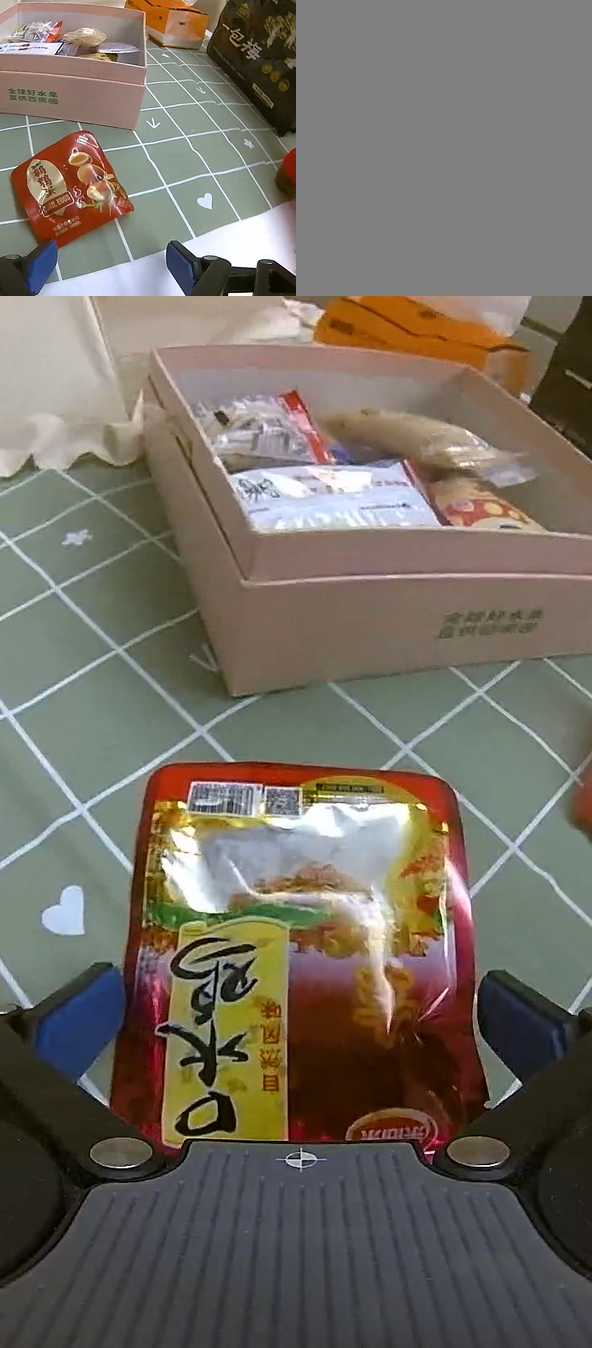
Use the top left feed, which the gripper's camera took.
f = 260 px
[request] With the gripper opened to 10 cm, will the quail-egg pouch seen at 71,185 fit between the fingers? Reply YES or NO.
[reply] YES
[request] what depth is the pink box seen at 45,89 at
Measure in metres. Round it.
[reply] 0.21 m
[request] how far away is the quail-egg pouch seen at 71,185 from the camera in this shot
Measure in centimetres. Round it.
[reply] 18 cm
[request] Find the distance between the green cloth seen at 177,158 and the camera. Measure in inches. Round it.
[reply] 9 in
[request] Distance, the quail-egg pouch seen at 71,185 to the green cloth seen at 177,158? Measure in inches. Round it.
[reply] 4 in
